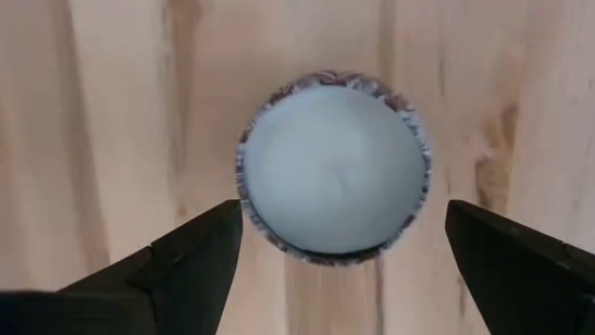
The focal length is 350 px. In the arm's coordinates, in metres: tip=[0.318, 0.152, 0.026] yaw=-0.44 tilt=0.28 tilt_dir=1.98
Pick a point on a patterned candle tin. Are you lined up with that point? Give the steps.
Patterned candle tin: pixel (333, 170)
Where the gripper would land: (354, 207)
Offset right in the picture ≈ -0.007 m
Offset up in the picture ≈ 0.012 m
Picture right, in the arm's axes = (cos(yaw), sin(yaw)) = (cos(-0.44), sin(-0.44)) = (0.905, -0.426)
Picture up, in the arm's axes = (-sin(yaw), cos(yaw)) = (0.426, 0.905)
Move = offset right * picture right + offset up * picture up = -0.007 * (0.905, -0.426) + 0.012 * (0.426, 0.905) = (-0.001, 0.014) m
Goal = tip + move = (0.318, 0.152) + (-0.001, 0.014) = (0.317, 0.166) m
Length of the move = sqrt((-0.001)^2 + 0.014^2) = 0.014 m
Lined up (within 0.02 m)? 0.014 < 0.02, so yes
